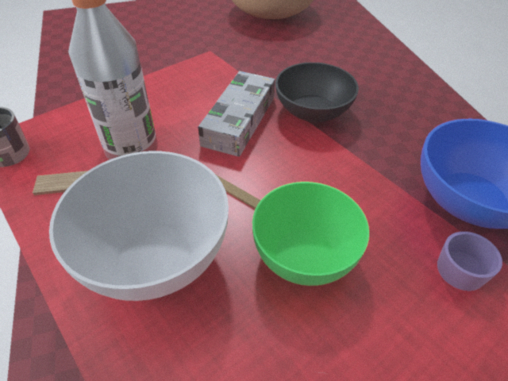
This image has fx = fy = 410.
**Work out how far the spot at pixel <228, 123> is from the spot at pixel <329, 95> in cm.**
16.7 cm

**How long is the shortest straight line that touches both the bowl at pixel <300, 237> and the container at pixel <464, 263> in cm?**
7.5 cm

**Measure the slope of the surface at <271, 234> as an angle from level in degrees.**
49°

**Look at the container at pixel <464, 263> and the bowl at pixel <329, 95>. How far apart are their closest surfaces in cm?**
19.9 cm

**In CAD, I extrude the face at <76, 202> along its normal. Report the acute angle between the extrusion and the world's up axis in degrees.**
79°

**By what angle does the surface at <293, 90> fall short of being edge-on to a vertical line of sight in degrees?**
43°

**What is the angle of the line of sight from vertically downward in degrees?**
42°

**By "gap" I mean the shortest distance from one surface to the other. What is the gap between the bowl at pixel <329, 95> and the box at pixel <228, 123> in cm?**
0.6 cm

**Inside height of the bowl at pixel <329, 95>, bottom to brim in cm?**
3.7 cm

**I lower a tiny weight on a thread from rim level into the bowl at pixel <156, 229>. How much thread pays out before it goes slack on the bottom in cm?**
6.8 cm

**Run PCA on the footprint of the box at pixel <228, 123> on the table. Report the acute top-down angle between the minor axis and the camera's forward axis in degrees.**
69°

